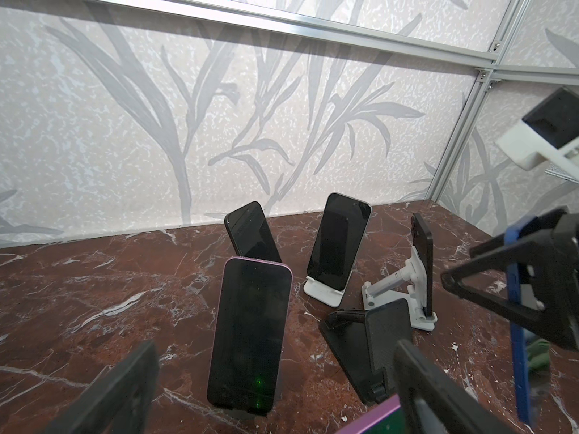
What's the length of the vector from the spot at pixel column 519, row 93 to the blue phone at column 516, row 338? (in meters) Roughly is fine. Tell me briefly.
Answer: Estimated: 0.74 m.
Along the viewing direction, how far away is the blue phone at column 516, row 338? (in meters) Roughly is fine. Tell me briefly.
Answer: 0.20 m or so.
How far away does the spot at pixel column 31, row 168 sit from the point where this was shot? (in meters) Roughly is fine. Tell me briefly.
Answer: Estimated at 0.41 m.
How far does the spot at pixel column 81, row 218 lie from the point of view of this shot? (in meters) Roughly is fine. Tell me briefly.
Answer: Around 0.48 m.
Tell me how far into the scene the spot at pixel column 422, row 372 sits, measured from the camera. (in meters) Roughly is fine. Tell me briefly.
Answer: About 0.08 m from the camera.
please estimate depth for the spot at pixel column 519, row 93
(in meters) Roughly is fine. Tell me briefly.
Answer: It's 0.66 m away.
